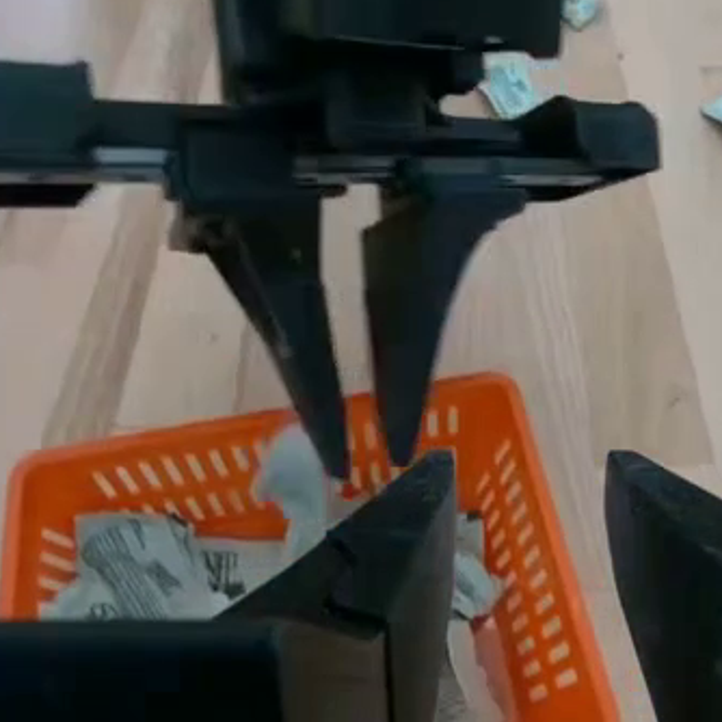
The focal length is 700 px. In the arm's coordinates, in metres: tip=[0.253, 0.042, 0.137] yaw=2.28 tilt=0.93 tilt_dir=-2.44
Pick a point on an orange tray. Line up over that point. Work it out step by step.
Orange tray: at (165, 472)
Going straight down, the gripper lands at: (486, 647)
Offset right in the image ~ -0.102 m
Offset up in the image ~ 0.045 m
Image right, in the arm's axes = (cos(yaw), sin(yaw)) = (cos(2.28), sin(2.28)) = (-0.651, 0.759)
Image up, in the arm's axes = (-sin(yaw), cos(yaw)) = (-0.759, -0.651)
Move = offset right * image right + offset up * image up = -0.102 * (-0.651, 0.759) + 0.045 * (-0.759, -0.651) = (0.032, -0.107) m
Goal = tip + move = (0.253, 0.042) + (0.032, -0.107) = (0.285, -0.065) m
Distance to move = sqrt(0.032**2 + (-0.107)**2) = 0.112 m
Lined up before the move (within 0.02 m)? 0.112 >= 0.02, so no
